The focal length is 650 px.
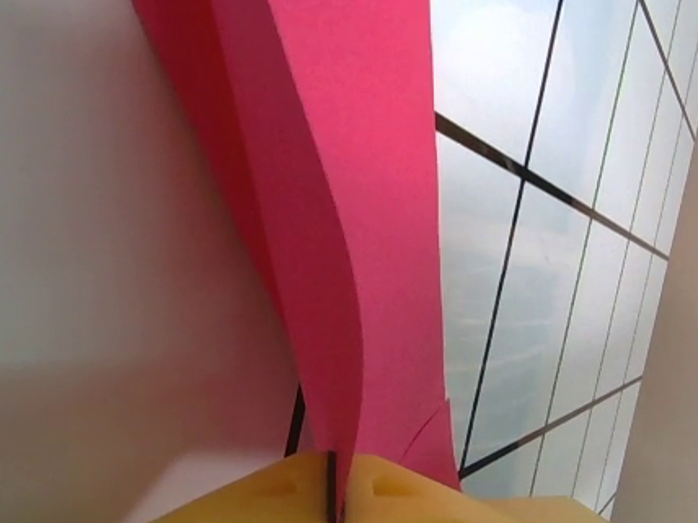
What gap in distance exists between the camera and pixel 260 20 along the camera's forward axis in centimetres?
7.0

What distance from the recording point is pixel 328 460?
0.086 meters

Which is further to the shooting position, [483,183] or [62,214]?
[483,183]

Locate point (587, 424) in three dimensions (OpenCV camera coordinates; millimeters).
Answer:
(139, 95, 381)

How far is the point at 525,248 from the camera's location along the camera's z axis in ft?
0.735

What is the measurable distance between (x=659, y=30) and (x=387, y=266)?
10.96 inches

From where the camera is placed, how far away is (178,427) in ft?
0.328

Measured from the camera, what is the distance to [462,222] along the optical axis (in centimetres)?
17.5

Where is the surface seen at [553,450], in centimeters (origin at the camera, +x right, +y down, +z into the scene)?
(10.0, 9.3, 32.1)

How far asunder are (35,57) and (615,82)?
267 mm

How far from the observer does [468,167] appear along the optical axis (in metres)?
0.172

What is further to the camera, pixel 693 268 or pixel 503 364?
pixel 693 268

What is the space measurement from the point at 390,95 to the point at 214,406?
0.225 ft

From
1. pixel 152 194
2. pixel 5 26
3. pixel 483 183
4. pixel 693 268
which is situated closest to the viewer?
pixel 5 26

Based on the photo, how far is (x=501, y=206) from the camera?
0.645 ft

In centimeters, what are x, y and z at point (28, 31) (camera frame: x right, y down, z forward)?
(-3.5, -2.5, 6.8)

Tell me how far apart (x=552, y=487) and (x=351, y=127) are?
27.5cm

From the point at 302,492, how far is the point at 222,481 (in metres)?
0.038

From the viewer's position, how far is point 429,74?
0.139 m

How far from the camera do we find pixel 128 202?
0.275ft

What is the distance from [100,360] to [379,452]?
86mm

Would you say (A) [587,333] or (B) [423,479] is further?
(A) [587,333]

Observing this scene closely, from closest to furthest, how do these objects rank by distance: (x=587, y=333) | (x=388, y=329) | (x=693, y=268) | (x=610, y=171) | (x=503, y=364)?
(x=388, y=329) < (x=503, y=364) < (x=610, y=171) < (x=587, y=333) < (x=693, y=268)
